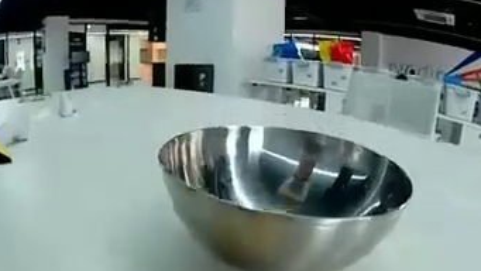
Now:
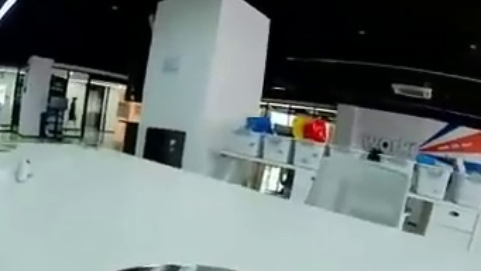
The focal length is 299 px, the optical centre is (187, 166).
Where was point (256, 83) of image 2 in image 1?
[278, 13]
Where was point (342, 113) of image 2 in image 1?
[366, 41]
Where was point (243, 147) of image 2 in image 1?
[272, 74]
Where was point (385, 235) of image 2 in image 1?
[418, 142]
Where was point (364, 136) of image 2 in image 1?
[391, 64]
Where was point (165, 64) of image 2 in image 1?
[184, 2]
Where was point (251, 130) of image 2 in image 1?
[279, 57]
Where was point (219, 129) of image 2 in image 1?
[246, 58]
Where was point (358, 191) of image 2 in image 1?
[389, 105]
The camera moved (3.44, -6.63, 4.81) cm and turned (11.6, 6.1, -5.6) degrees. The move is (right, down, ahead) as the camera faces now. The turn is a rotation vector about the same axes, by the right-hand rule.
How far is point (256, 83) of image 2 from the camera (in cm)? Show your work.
In image 1: (278, 13)
Lens distortion: too large to triangulate
Depth: about 345.1 cm
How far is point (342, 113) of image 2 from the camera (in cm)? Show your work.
In image 1: (366, 41)
Lens distortion: too large to triangulate
Depth: about 794.5 cm
